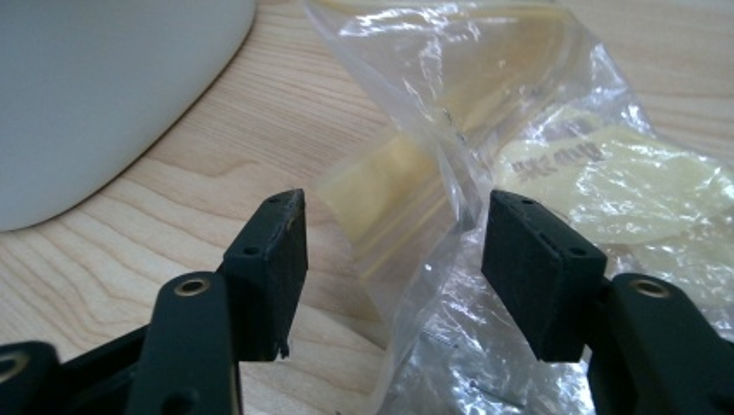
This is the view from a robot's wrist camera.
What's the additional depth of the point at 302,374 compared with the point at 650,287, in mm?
41
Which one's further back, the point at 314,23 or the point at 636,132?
point at 314,23
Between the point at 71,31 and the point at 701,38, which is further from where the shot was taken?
point at 701,38
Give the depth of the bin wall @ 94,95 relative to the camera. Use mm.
129
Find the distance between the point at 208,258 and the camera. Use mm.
130
